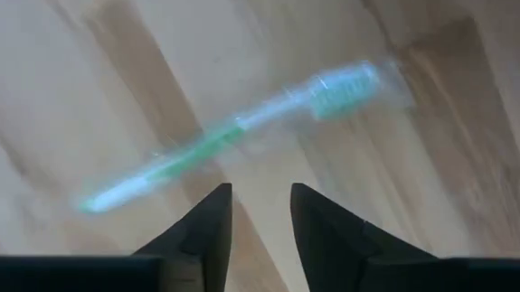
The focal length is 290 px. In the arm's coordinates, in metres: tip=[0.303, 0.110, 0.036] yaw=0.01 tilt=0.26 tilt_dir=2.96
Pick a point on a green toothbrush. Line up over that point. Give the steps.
Green toothbrush: at (230, 142)
Going straight down, the gripper lands at: (283, 150)
Offset right in the picture ≈ -0.029 m
Offset up in the picture ≈ 0.002 m
Picture right, in the arm's axes = (cos(yaw), sin(yaw)) = (cos(0.01), sin(0.01)) = (1.000, 0.010)
Picture up, in the arm's axes = (-sin(yaw), cos(yaw)) = (-0.010, 1.000)
Move = offset right × picture right + offset up × picture up = -0.029 × (1.000, 0.010) + 0.002 × (-0.010, 1.000) = (-0.029, 0.002) m
Goal = tip + move = (0.303, 0.110) + (-0.029, 0.002) = (0.274, 0.112) m
Distance to move = √((-0.029)² + 0.002²) = 0.029 m
Already lined up (within 0.02 m)? 0.029 ≥ 0.02, so no
